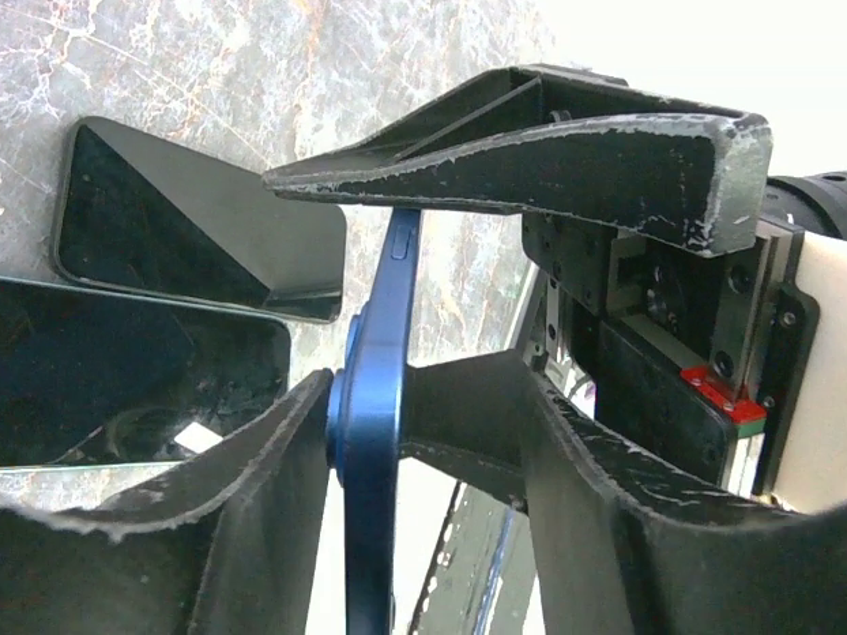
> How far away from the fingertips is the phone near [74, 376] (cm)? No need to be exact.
approx. 16 centimetres
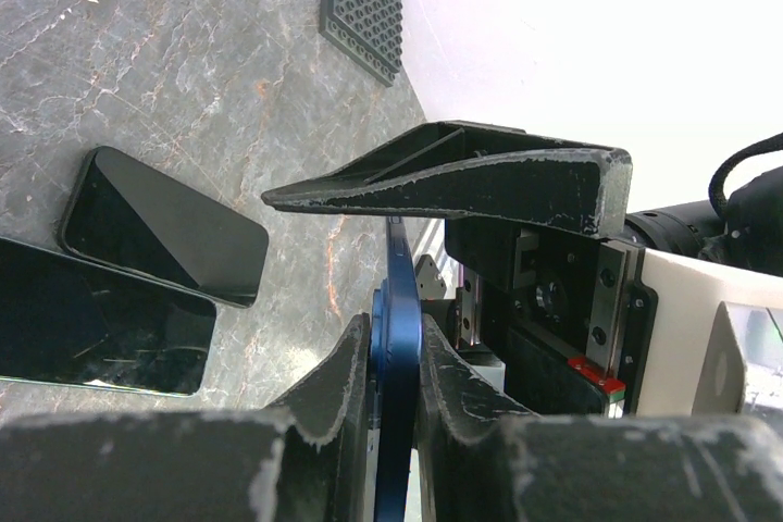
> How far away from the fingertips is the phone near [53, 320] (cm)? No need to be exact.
approx. 23 centimetres
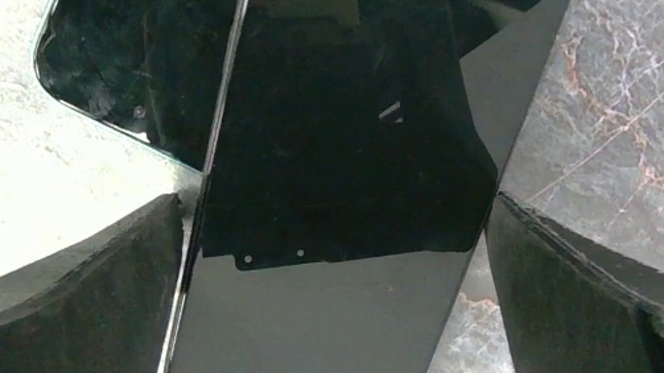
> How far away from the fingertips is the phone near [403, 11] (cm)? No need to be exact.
approx. 5 centimetres
